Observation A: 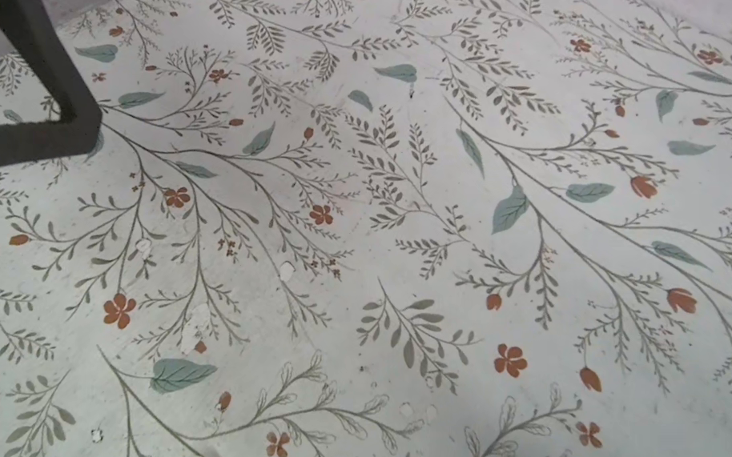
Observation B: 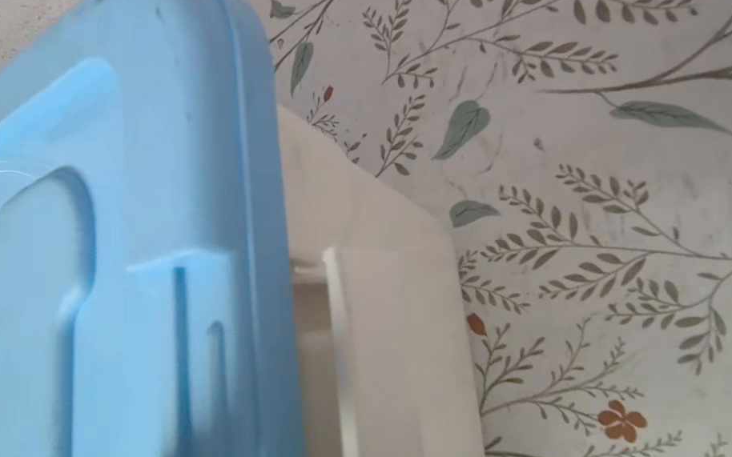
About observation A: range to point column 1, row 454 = 23.1 cm
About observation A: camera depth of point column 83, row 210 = 30.7 cm
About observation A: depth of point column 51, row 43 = 14.4 cm
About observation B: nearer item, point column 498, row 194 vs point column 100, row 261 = point column 100, row 261
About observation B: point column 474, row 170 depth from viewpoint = 26.3 cm
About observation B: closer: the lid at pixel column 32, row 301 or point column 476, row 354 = the lid at pixel column 32, row 301
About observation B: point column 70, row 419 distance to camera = 11.0 cm
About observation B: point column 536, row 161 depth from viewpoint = 24.8 cm
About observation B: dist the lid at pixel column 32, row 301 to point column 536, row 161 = 20.5 cm
